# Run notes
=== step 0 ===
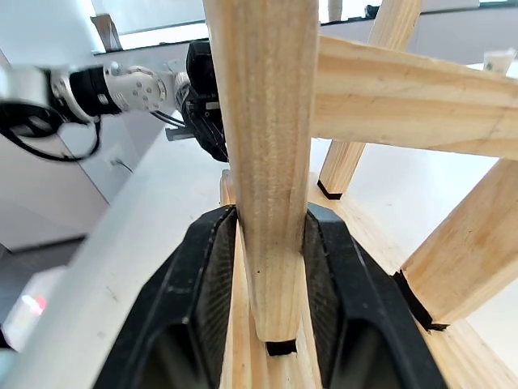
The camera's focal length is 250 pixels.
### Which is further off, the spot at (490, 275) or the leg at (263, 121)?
the spot at (490, 275)

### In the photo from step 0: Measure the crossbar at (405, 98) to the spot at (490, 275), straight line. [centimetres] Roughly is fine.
roughly 12 cm

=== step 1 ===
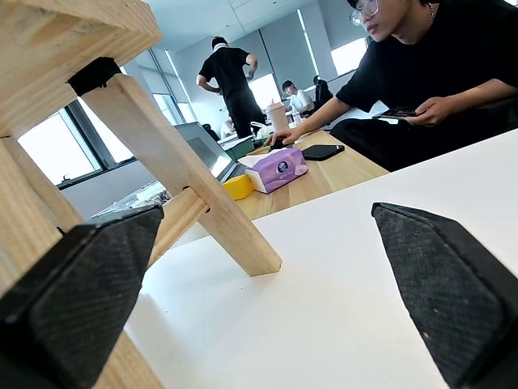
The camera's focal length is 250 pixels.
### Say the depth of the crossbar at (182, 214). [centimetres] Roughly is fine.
roughly 19 cm

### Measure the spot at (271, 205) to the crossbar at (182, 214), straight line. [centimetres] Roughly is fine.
roughly 32 cm

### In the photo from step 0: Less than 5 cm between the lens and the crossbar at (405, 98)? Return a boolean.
false

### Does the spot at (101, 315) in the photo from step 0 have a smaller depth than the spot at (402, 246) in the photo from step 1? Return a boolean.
false

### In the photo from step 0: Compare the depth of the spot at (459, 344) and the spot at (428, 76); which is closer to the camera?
the spot at (428, 76)

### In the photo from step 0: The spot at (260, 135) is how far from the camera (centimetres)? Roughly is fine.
roughly 7 cm

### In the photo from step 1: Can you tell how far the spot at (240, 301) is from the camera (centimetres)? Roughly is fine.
roughly 24 cm

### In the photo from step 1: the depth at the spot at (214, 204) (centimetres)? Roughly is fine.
roughly 22 cm

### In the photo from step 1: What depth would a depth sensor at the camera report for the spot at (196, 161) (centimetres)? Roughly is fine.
roughly 21 cm

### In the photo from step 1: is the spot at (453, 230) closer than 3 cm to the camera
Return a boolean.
false

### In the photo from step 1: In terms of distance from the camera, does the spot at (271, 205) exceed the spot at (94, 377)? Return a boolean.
true

